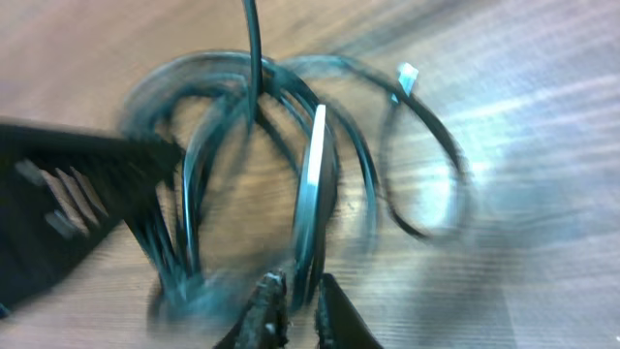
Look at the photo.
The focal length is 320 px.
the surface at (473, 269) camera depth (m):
0.20
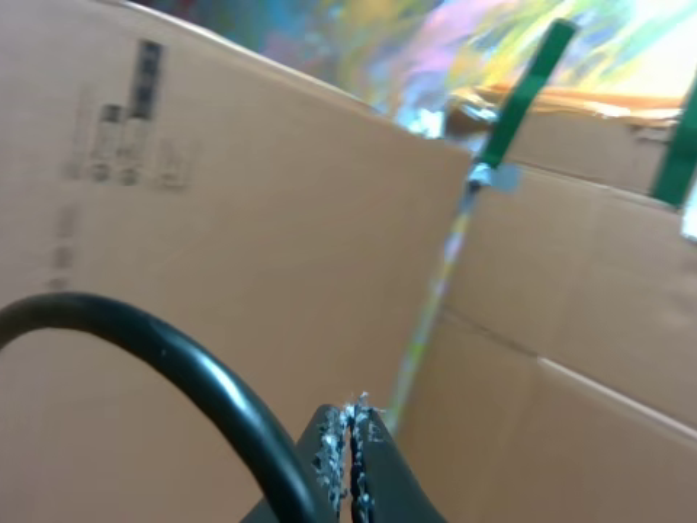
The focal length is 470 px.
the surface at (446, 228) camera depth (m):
0.88
